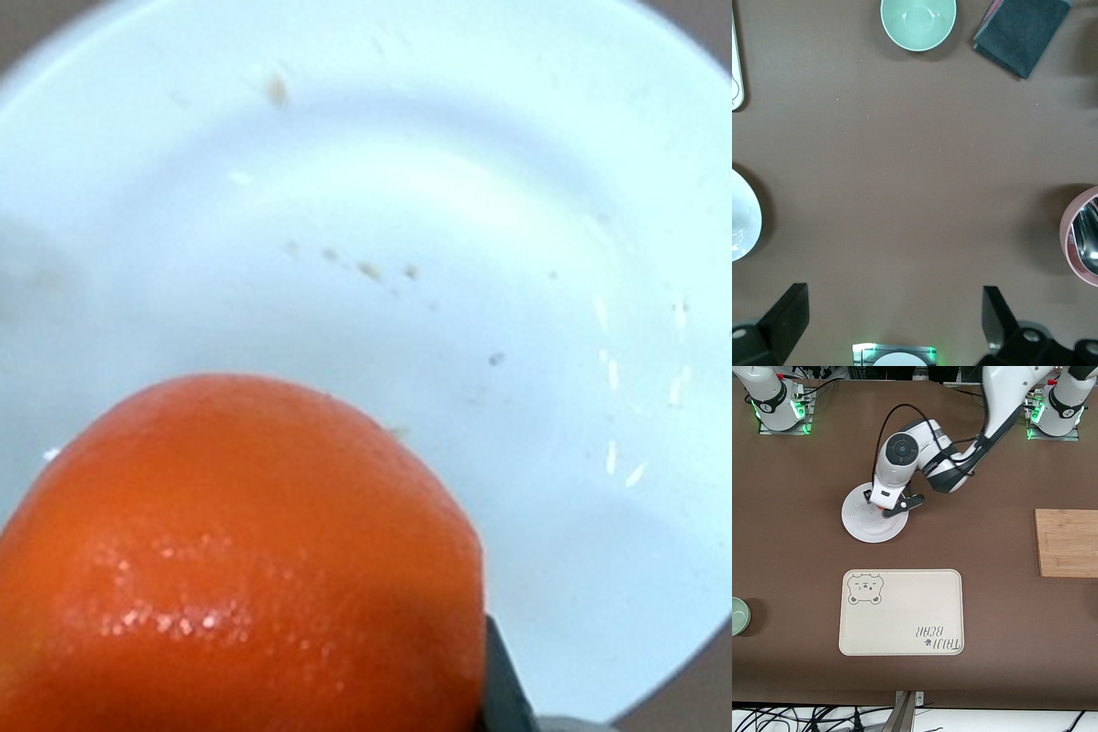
deeper of pixel 177,534 and pixel 349,317: pixel 349,317
camera range to the plate at 489,213: 22.0cm
pixel 559,615 depth: 25.8cm
